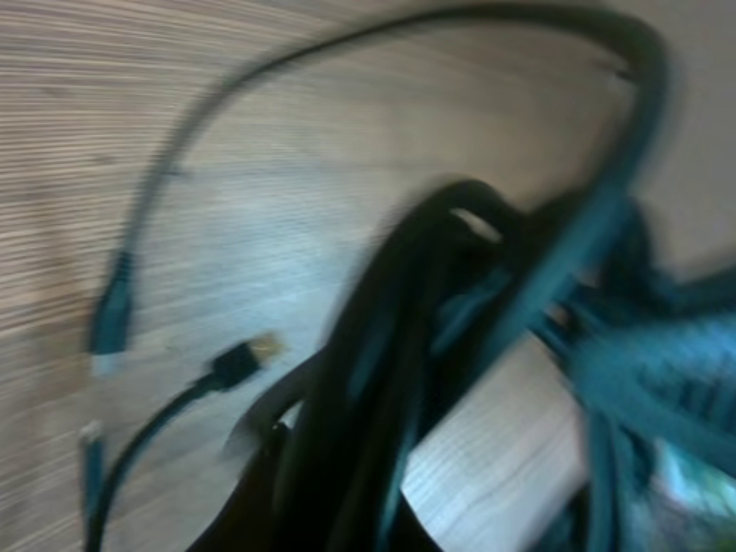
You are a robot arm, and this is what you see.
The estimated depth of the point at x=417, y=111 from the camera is 40.1 centimetres.
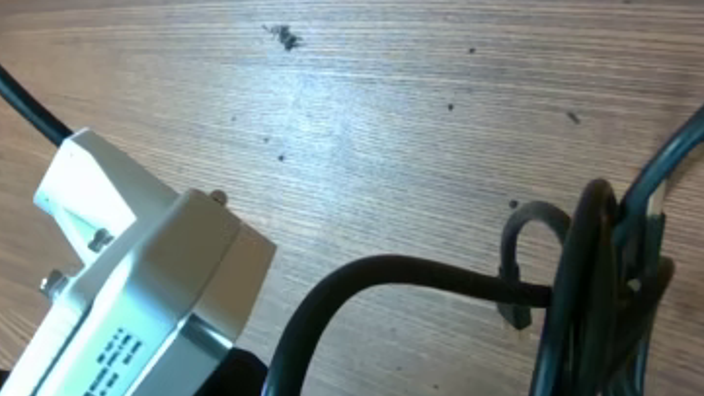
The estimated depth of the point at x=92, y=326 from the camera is 10.2 centimetres.
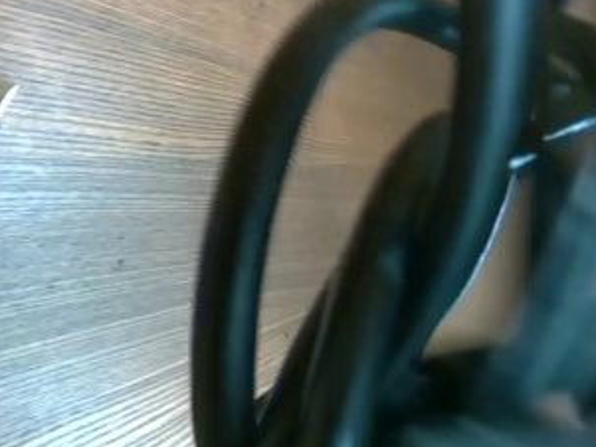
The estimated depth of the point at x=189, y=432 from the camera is 38.8 centimetres.
